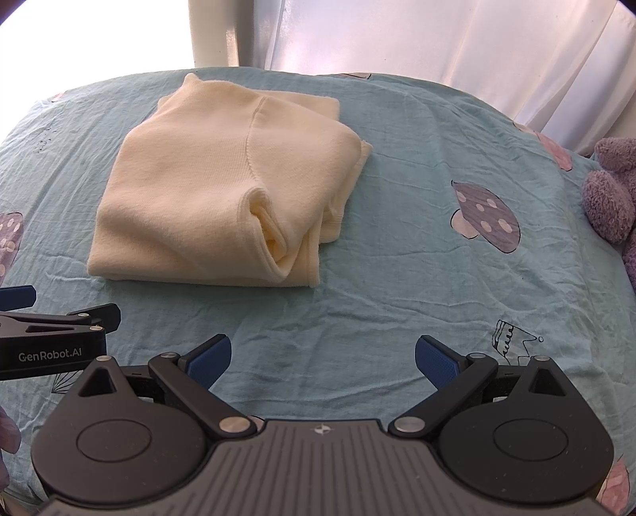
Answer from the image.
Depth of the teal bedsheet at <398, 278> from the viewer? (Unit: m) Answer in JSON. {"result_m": 0.238}
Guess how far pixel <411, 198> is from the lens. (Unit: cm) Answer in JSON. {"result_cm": 28.0}
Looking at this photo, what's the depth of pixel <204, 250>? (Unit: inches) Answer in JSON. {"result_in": 6.8}
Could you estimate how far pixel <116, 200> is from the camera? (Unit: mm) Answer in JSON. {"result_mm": 193}
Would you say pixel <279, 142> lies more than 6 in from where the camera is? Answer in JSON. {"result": true}
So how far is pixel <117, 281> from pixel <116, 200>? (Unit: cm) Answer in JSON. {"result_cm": 7.1}
